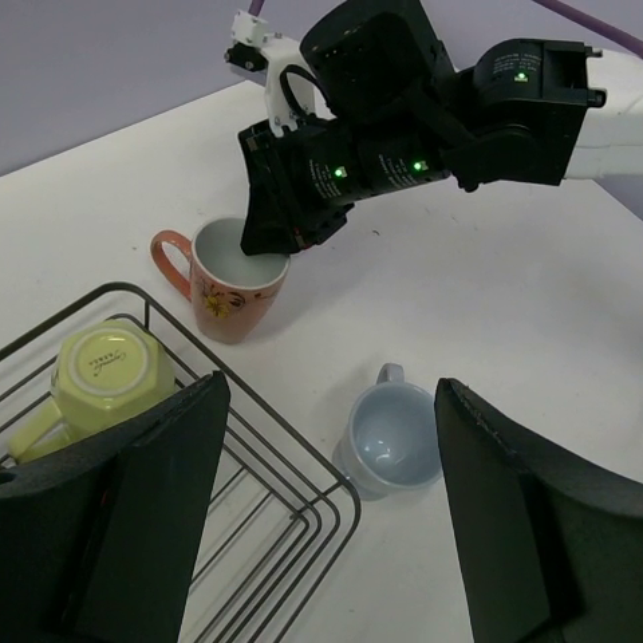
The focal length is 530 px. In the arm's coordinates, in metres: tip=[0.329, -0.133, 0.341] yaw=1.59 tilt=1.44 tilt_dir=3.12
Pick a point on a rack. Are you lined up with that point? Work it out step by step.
Rack: pixel (286, 512)
Spot straight below the gripper: (243, 552)
Gap right in the picture ≈ 0.032 m
Gap up in the picture ≈ 0.034 m
Picture right, in the arm's axes = (cos(yaw), sin(yaw)) = (cos(1.59), sin(1.59)) = (-0.019, 1.000)
Picture up, in the arm's axes = (-sin(yaw), cos(yaw)) = (-1.000, -0.019)
Move = gap right * picture right + gap up * picture up = 0.032 * (-0.019, 1.000) + 0.034 * (-1.000, -0.019) = (-0.035, 0.031) m
Target = tip + move = (0.329, -0.133) + (-0.035, 0.031) = (0.294, -0.102) m
Length of the move = sqrt((-0.035)^2 + 0.031^2) = 0.047 m
Lined up (within 0.02 m)? 0.047 >= 0.02, so no
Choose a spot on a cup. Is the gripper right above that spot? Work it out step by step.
Cup: pixel (232, 287)
Spot straight below the gripper: (243, 552)
Gap right in the picture ≈ -0.038 m
Gap up in the picture ≈ 0.177 m
Picture right, in the arm's axes = (cos(yaw), sin(yaw)) = (cos(1.59), sin(1.59)) = (-0.019, 1.000)
Picture up, in the arm's axes = (-sin(yaw), cos(yaw)) = (-1.000, -0.019)
Move = gap right * picture right + gap up * picture up = -0.038 * (-0.019, 1.000) + 0.177 * (-1.000, -0.019) = (-0.176, -0.041) m
Target = tip + move = (0.329, -0.133) + (-0.176, -0.041) = (0.153, -0.174) m
Length of the move = sqrt((-0.176)^2 + (-0.041)^2) = 0.181 m
Lined up (within 0.02 m)? 0.181 >= 0.02, so no
